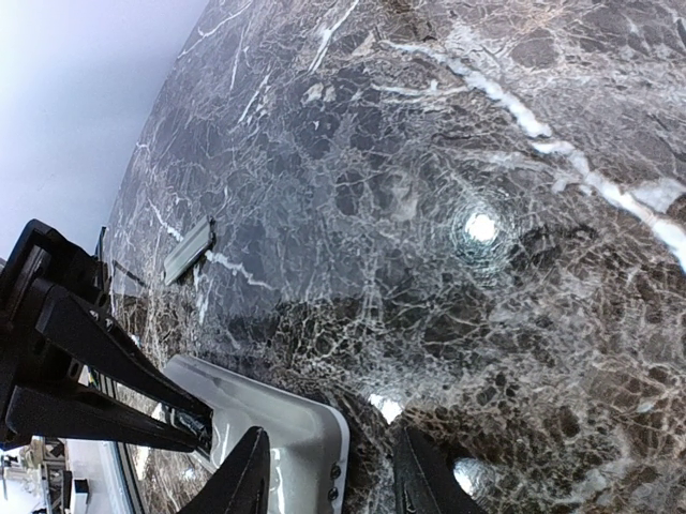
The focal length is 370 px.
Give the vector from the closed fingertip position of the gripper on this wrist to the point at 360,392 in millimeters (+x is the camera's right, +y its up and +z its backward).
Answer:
(9, 9, -19)

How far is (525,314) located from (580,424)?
1.21 inches

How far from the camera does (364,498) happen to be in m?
0.100

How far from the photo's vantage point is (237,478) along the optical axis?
0.220ft

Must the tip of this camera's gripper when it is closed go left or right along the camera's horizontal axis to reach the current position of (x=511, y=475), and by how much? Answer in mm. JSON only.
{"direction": "right", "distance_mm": 44}

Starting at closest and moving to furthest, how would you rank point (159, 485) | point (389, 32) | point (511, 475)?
point (511, 475)
point (389, 32)
point (159, 485)

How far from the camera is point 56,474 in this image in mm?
2134

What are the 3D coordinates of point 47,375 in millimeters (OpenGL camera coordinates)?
(-116, -48, -113)

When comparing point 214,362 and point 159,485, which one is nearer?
point 214,362

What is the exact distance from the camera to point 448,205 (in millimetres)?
106

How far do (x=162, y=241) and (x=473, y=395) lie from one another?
0.280m

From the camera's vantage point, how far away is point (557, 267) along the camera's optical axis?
0.257ft

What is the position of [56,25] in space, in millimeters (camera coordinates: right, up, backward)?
(-452, 380, -396)

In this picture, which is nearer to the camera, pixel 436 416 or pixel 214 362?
pixel 436 416

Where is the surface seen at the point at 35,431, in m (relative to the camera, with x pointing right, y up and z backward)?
(-0.113, -0.066, -0.097)

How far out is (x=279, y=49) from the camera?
0.218m

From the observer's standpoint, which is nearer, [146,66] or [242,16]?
[242,16]

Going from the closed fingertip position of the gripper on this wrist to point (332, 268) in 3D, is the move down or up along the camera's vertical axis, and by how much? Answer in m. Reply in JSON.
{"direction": "up", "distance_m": 0.048}

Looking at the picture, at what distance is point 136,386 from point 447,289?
11.8 cm

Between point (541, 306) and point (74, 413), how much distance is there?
0.517 ft

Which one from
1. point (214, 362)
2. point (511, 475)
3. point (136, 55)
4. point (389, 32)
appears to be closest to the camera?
point (511, 475)

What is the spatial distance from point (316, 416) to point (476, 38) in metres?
0.140

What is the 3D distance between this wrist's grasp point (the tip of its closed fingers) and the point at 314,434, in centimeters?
1.1

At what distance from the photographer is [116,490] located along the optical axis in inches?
11.30

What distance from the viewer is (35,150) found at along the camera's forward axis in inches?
18.80

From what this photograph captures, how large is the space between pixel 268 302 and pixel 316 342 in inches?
1.44

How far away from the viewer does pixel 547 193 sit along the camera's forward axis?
8.4 cm
